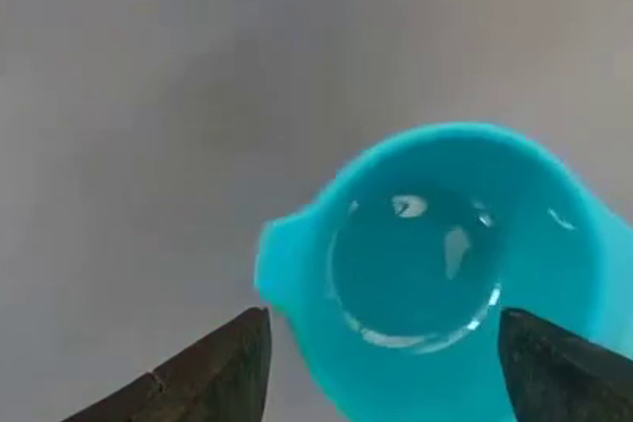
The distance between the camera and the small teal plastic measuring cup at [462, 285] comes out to sixteen centimetres.
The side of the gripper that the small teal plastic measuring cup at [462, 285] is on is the right.
